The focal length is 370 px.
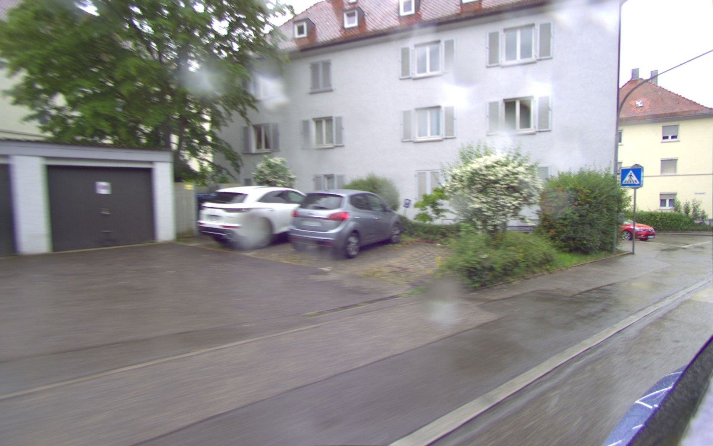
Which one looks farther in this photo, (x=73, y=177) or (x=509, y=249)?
(x=73, y=177)

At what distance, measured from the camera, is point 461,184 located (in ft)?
26.5

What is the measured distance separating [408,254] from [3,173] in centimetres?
987

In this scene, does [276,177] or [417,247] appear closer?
[417,247]

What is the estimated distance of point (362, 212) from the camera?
9448 mm

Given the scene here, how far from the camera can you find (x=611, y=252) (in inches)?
484

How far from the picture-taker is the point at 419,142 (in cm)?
1667

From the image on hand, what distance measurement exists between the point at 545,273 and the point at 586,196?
13.1 ft

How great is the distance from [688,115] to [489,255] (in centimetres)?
3498

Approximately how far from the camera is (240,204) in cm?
946

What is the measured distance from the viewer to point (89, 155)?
956 cm

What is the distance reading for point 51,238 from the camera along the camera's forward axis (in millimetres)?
9312

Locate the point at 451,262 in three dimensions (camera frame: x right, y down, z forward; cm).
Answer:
(179, 76, 659)

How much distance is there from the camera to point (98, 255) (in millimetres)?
8614

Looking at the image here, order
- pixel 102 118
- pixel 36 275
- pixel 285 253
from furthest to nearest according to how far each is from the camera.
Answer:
pixel 102 118 > pixel 285 253 > pixel 36 275

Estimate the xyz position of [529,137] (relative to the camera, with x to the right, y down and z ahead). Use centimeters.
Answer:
(722, -319, 1499)

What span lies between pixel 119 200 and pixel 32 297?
5732 millimetres

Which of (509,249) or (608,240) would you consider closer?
(509,249)

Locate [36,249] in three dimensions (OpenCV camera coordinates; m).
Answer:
(-7.64, 0.72, 8.94)

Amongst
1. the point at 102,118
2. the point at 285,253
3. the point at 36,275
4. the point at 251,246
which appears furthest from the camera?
the point at 102,118

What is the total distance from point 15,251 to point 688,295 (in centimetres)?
1474

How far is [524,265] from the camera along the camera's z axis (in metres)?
8.08

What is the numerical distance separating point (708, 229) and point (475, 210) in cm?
3091
